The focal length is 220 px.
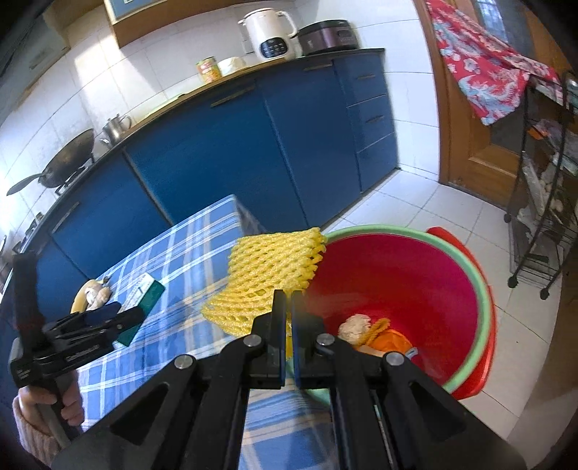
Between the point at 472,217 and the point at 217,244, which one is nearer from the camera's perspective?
the point at 217,244

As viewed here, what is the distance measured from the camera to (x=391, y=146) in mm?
1133

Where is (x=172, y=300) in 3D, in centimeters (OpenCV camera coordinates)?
(-16.6, 8.9, 28.3)

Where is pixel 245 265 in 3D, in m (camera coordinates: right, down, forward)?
(-0.032, 0.020, 0.162)

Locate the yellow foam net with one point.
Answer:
(267,275)

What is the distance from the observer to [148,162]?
1.748ft

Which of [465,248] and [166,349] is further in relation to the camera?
[465,248]

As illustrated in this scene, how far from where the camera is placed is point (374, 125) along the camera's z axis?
0.987 meters

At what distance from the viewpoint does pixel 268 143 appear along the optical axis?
0.731 metres

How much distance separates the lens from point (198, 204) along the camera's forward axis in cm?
68.3

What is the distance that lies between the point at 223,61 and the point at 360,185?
3.030ft

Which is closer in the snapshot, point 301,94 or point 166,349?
point 166,349

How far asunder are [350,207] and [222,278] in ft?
3.296

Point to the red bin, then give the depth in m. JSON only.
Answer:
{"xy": [434, 275], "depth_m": 0.264}

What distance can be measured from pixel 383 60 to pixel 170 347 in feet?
4.598

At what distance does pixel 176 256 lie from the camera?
1.171ft

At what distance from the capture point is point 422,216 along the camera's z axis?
947 mm

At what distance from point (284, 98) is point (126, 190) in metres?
0.610

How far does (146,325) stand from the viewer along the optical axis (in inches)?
10.34
